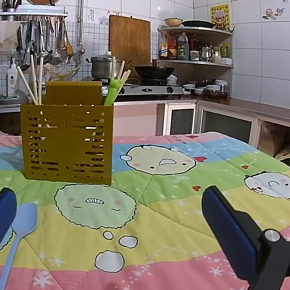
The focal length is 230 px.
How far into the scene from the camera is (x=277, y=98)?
1700mm

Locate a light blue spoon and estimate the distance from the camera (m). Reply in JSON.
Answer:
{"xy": [14, 251], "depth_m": 0.190}

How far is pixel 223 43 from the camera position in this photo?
1.999 m

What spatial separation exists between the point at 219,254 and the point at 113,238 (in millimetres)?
120

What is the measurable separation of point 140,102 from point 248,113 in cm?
72.6

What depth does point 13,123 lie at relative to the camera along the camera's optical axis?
3.627 feet

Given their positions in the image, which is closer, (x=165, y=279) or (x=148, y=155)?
(x=165, y=279)

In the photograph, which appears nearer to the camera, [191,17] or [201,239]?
[201,239]

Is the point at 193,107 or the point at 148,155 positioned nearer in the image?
the point at 148,155

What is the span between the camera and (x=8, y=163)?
384 millimetres

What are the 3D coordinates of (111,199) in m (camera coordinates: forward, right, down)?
(0.318, -0.047, 0.079)

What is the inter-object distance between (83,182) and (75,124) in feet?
0.322

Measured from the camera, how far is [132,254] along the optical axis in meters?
0.219

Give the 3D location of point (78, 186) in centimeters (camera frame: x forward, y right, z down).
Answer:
(34.1, -10.1, 6.7)

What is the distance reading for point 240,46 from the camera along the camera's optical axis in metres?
1.891

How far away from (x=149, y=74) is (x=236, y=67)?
95.5 centimetres

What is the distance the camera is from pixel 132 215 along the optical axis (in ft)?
0.946

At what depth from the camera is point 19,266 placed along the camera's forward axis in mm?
174
